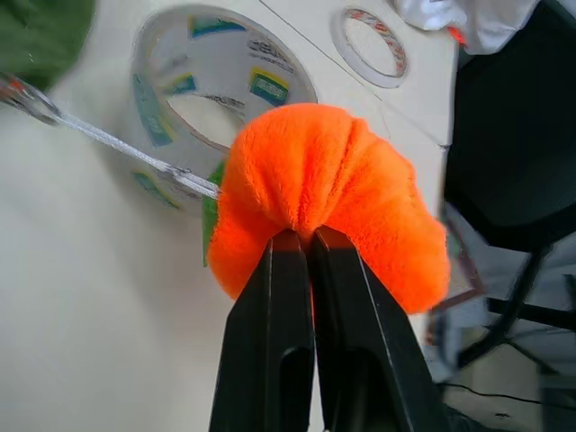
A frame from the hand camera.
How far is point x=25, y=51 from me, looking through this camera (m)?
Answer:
approximately 0.161 m
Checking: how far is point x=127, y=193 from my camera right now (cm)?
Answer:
approximately 17.3 cm
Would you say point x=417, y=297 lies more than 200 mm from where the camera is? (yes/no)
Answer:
no
